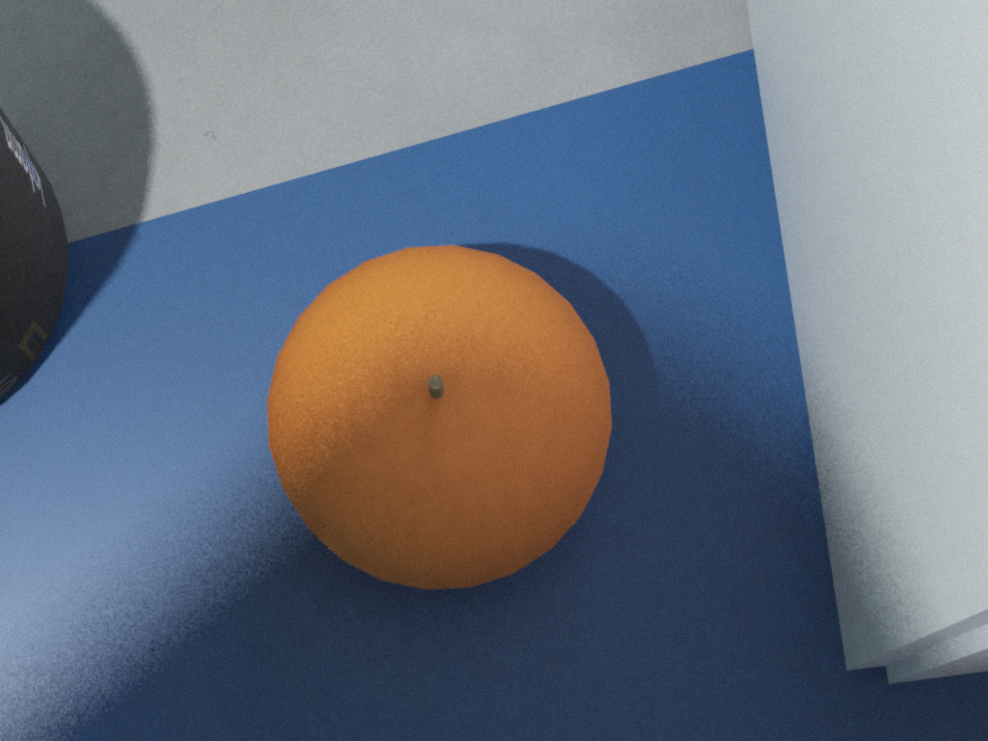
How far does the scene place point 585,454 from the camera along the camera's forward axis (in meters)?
0.474

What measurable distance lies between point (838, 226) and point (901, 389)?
0.161 ft

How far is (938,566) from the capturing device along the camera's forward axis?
400 mm

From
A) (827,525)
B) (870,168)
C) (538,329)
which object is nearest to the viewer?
(870,168)

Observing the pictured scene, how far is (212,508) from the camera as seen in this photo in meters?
0.515

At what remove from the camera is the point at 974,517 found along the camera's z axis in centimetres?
36.8

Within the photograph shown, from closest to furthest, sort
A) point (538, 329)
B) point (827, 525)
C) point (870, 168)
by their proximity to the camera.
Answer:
point (870, 168) < point (538, 329) < point (827, 525)

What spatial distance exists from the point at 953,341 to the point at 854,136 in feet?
0.223

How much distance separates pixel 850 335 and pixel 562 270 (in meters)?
0.084

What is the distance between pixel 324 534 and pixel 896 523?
105 mm

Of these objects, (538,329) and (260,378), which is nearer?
(538,329)

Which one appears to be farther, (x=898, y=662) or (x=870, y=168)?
(x=898, y=662)

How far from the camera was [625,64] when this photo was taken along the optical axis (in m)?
0.531

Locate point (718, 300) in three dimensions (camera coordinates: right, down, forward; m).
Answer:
(0.043, -0.014, 0.522)

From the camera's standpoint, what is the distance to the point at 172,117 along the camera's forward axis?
1.736 ft

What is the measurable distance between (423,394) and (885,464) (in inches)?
3.15

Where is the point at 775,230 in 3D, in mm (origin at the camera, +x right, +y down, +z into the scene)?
(55, -27, 525)

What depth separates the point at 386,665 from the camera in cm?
51.1

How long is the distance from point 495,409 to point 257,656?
82mm

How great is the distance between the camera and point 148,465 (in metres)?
0.517

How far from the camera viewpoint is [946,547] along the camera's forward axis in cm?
39.2

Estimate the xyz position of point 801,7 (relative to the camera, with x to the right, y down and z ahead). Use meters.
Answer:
(0.053, -0.062, 0.464)

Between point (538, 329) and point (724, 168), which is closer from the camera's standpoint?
point (538, 329)
